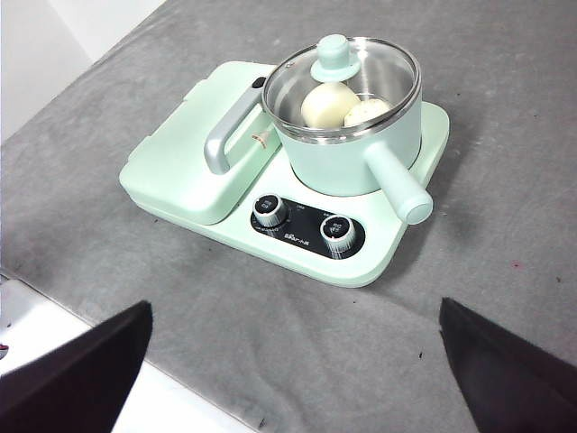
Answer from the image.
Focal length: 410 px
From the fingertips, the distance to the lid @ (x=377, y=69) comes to 37.4 cm.
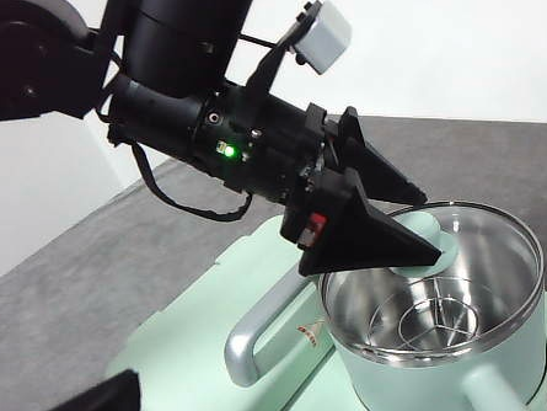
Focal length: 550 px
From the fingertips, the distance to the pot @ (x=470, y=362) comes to 23.0 cm.
